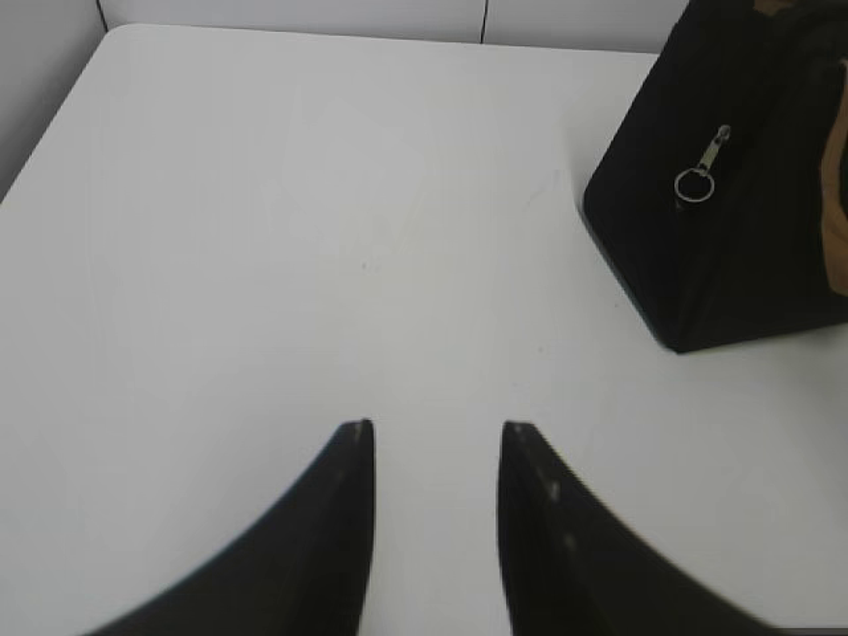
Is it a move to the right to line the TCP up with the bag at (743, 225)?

Yes

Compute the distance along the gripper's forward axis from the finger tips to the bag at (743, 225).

Around 24.4 cm

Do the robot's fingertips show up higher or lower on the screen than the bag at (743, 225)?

Lower

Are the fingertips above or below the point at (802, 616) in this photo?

Above

